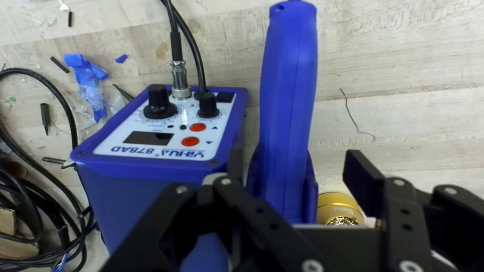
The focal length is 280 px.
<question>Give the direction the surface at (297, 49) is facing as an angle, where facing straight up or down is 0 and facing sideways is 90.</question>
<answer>34 deg</answer>
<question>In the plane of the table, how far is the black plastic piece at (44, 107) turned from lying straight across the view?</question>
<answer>77 deg</answer>
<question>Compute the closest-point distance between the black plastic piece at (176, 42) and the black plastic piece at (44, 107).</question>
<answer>7.0 inches</answer>
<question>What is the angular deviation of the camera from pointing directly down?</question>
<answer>30 deg</answer>
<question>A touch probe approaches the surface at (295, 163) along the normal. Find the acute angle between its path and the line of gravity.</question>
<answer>22 deg</answer>
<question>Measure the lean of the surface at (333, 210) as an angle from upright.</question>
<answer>9 deg</answer>
